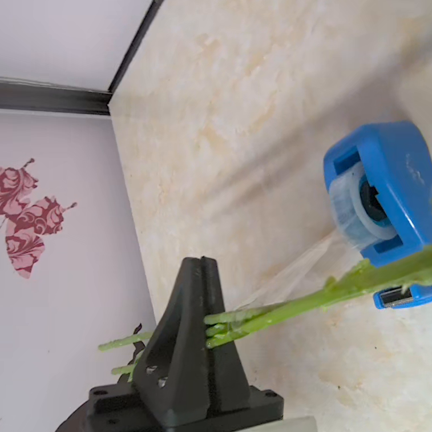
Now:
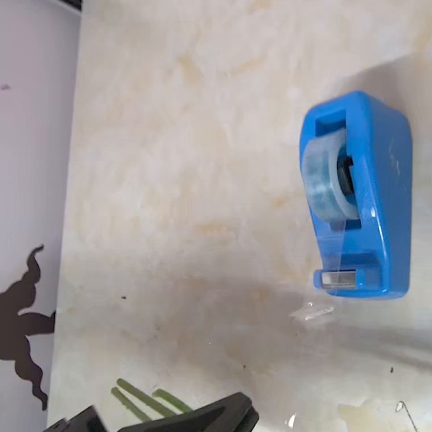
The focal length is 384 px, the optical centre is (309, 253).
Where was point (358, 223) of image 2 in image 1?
[397, 240]
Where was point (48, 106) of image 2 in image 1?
[109, 206]
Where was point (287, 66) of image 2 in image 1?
[294, 110]
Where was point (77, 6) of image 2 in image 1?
[105, 113]
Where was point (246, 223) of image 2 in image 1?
[302, 260]
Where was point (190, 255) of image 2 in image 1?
[263, 301]
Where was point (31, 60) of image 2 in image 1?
[85, 174]
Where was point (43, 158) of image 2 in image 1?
[119, 251]
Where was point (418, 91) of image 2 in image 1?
[418, 97]
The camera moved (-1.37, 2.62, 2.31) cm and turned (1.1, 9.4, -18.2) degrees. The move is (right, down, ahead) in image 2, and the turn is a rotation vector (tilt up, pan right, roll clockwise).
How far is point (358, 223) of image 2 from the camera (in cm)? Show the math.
In image 1: (397, 240)
Lens distortion: small
Without the rotation = (397, 240) rotated by (-1.1, -9.4, 18.2) degrees = (332, 265)
Parallax in y = 265 - 223 = 42 px
Pixels from centre = 265 - 253 = 12 px
Depth = (focal length · move down - pixels from centre · move ahead) / parallax = (384 · 2.62 - 12 · 2.31) / 42 = (1006.08 - 27.72) / 42 = 978.36 / 42 = 23.3 cm
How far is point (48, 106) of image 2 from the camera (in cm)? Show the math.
In image 1: (109, 206)
Lens distortion: small, but non-square pixels can throw off triangulation
Depth ≈ 64.8 cm
